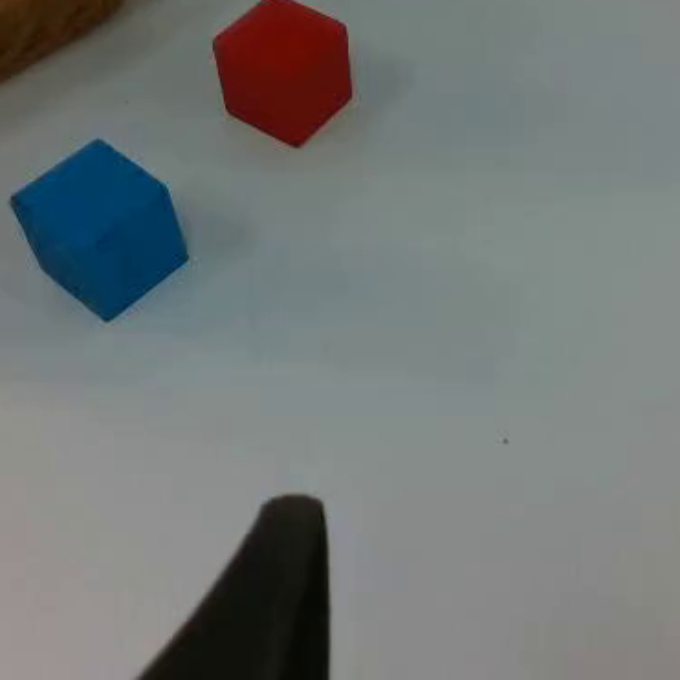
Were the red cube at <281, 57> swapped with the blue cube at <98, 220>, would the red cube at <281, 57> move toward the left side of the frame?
yes
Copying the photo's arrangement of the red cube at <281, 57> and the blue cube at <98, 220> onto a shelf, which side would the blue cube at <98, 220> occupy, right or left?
left
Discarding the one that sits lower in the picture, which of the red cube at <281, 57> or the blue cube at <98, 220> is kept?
the red cube
